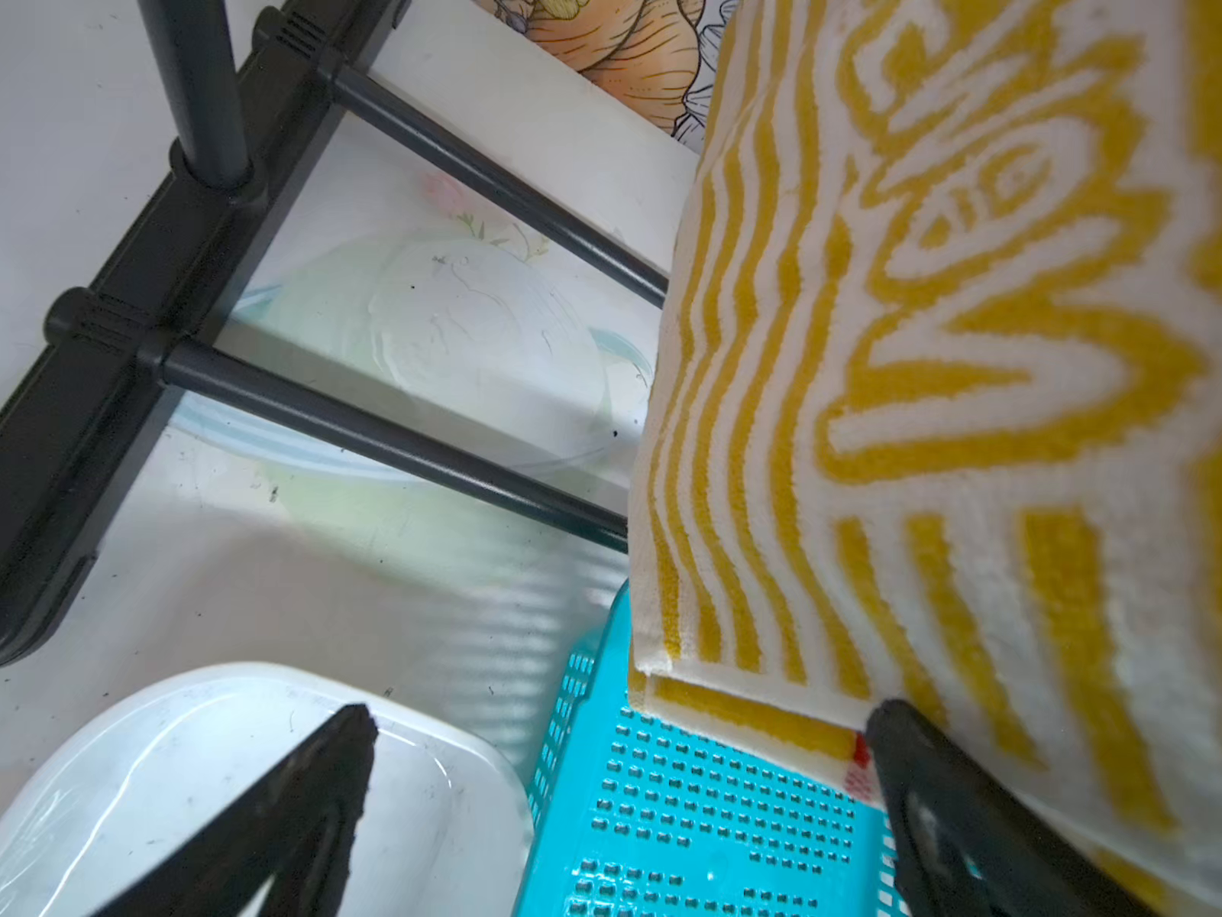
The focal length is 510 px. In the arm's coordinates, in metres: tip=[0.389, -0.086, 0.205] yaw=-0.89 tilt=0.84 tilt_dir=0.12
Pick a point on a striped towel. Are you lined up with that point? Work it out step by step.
Striped towel: pixel (1040, 434)
Spot straight below the gripper: (433, 626)
Gap right in the image ≈ 0.032 m
Gap up in the image ≈ 0.046 m
Image right, in the arm's axes = (cos(yaw), sin(yaw)) = (cos(-0.89), sin(-0.89)) = (0.629, -0.777)
Image up, in the arm's axes = (-sin(yaw), cos(yaw)) = (0.777, 0.629)
Move = gap right × image right + gap up × image up = 0.032 × (0.629, -0.777) + 0.046 × (0.777, 0.629) = (0.056, 0.004) m
Goal = tip + move = (0.389, -0.086) + (0.056, 0.004) = (0.445, -0.082) m
Distance to move = √(0.056² + 0.004²) = 0.056 m
Lined up (within 0.02 m)? 0.056 ≥ 0.02, so no
